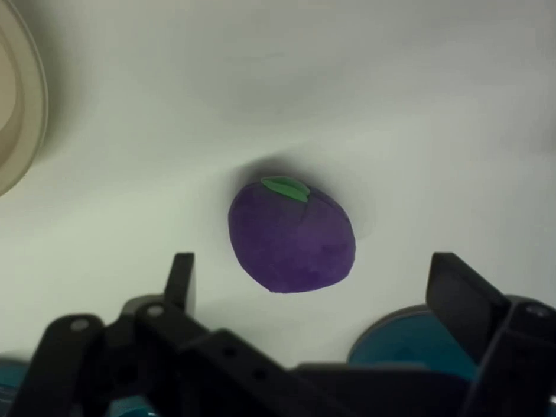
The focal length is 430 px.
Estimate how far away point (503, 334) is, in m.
0.10
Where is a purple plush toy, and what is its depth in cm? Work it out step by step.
Location: (289, 225)
Edge pixels: (233, 248), (348, 219)
Span in the image = sqrt((348 - 233)**2 + (248 - 219)**2) = 119 px
True span ~ 7.3 cm
Distance = focal length * true span / span in the image = 430 * 7.3 / 119 = 26.4 cm
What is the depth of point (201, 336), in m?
0.10
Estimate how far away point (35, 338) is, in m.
0.36
